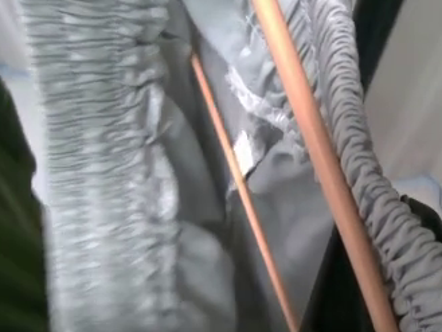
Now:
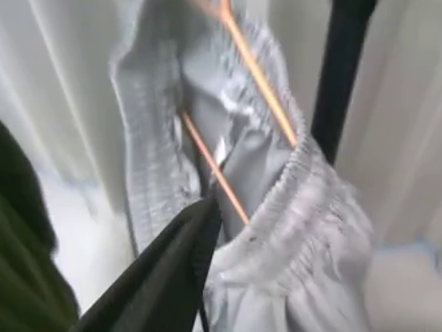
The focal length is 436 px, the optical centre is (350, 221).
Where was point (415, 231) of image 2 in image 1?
[423, 166]
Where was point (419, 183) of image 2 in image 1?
[433, 116]
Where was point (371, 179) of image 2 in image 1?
[383, 108]
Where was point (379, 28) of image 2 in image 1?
out of view
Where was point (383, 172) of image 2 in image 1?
[396, 101]
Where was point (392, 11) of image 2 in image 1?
out of view
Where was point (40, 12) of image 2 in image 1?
out of view
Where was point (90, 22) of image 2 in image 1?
out of view
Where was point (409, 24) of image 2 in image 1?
out of view
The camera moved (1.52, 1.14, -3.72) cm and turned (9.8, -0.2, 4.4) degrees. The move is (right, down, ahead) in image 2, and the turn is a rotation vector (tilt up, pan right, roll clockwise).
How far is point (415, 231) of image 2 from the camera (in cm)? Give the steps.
Same point in image 1: (423, 166)
Lens distortion: small
Without the rotation = (423, 166) rotated by (-9.8, 0.2, -4.4) degrees = (422, 235)
Shift in x = 422 − 415 = 7 px, too small to triangulate
Depth by eye ≈ 140.3 cm
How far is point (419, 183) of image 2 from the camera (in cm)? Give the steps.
Same point in image 1: (433, 116)
Lens distortion: small
Without the rotation = (433, 116) rotated by (-9.8, 0.2, -4.4) degrees = (427, 186)
Shift in x = 427 − 419 = 8 px, too small to triangulate
Depth by eye ≈ 119.0 cm
